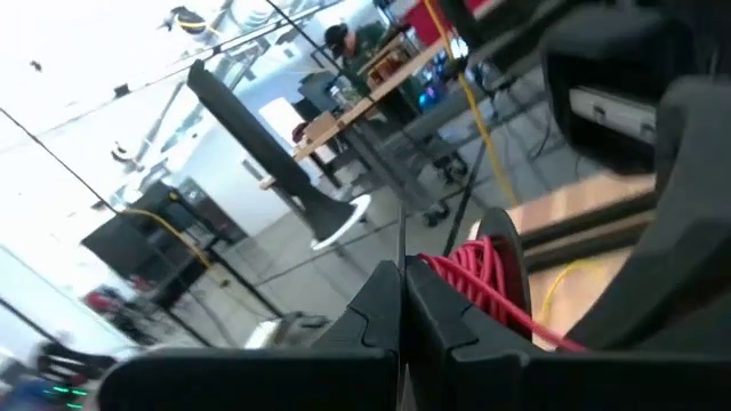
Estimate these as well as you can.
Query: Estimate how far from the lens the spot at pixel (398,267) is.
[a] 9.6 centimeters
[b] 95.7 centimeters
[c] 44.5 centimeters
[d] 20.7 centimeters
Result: [a] 9.6 centimeters
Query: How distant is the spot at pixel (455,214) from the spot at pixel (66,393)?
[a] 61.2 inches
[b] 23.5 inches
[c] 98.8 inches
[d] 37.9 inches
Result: [c] 98.8 inches
